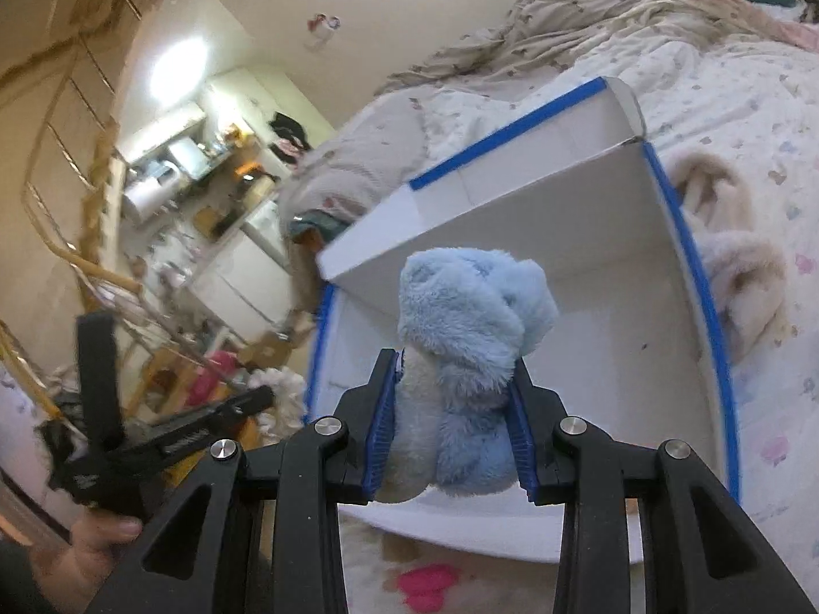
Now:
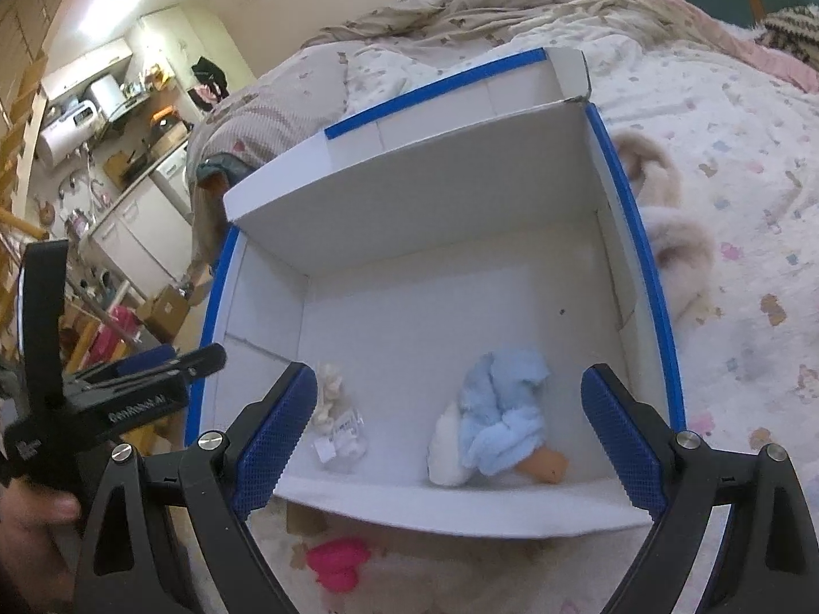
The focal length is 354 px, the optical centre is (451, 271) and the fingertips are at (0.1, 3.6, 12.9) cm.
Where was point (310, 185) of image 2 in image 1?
[405, 243]
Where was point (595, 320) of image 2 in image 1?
[674, 352]
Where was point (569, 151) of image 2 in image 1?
[633, 191]
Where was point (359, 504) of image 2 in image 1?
[447, 535]
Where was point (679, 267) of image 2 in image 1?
[753, 290]
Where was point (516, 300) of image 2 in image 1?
[600, 339]
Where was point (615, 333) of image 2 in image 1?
[694, 364]
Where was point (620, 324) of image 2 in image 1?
[698, 354]
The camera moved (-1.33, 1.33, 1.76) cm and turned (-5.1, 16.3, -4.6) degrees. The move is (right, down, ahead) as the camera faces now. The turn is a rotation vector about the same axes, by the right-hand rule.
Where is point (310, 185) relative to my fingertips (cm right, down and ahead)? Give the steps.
Same point in image 1: (405, 243)
Lens distortion: too large to triangulate
Depth by eye ≈ 26.2 cm
Right of the camera ≈ -11.3 cm
Down from the camera ≈ -6.9 cm
Offset = (right, down, depth) − fingertips = (-11.3, -6.9, 26.2) − (0.1, 3.6, 12.9) = (-11.4, -10.5, 13.3) cm
Between the fingers? no
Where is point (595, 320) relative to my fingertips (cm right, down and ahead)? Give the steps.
Same point in image 1: (674, 352)
Lens distortion: too large to triangulate
Depth by eye ≈ 24.6 cm
Right of the camera ≈ 10.7 cm
Down from the camera ≈ 3.6 cm
Offset = (right, down, depth) − fingertips = (10.7, 3.6, 24.6) − (0.1, 3.6, 12.9) = (10.6, 0.0, 11.7) cm
Between the fingers? no
